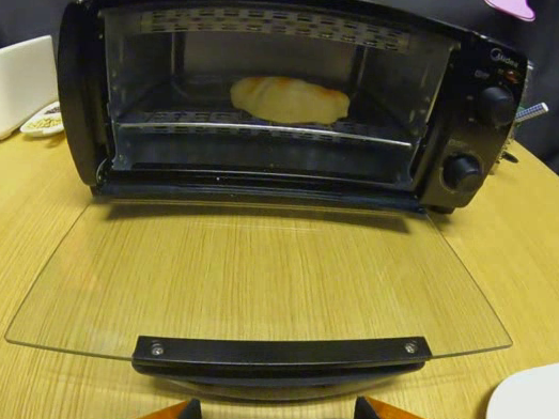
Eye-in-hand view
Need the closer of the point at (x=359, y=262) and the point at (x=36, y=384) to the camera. The point at (x=36, y=384)
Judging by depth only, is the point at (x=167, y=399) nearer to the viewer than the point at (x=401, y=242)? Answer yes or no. Yes
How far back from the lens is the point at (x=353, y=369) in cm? Approximately 13 cm
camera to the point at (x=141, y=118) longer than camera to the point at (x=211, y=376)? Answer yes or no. Yes
